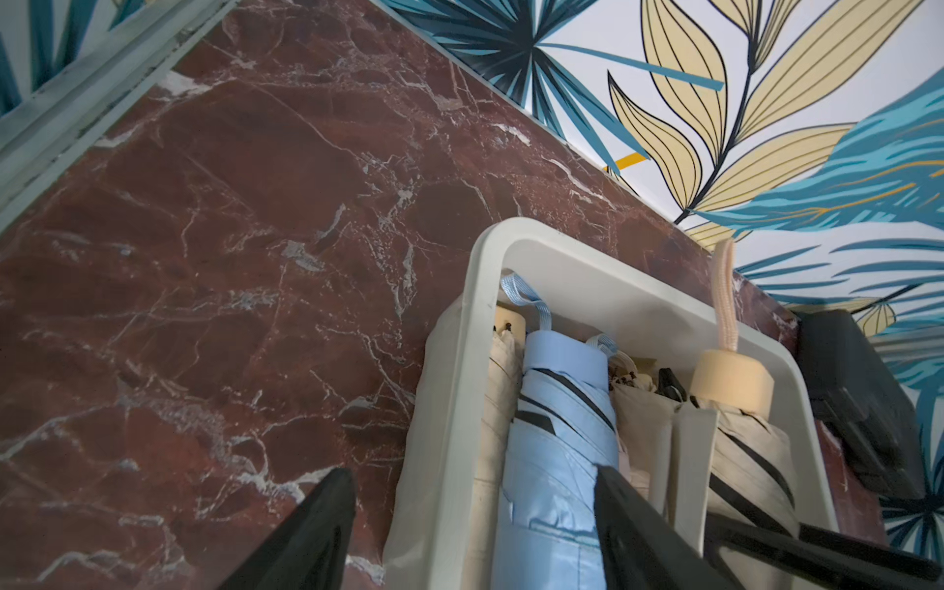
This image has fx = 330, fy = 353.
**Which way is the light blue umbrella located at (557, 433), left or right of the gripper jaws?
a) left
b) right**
b

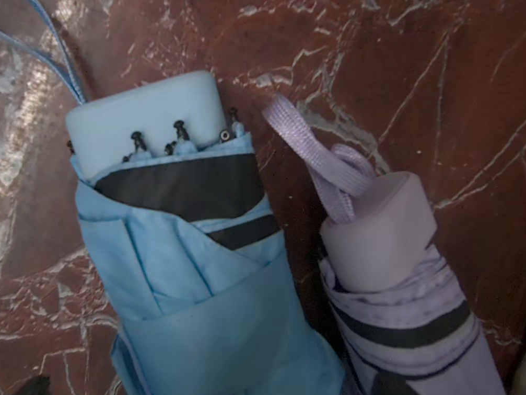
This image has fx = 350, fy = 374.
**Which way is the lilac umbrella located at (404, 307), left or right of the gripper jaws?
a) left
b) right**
b

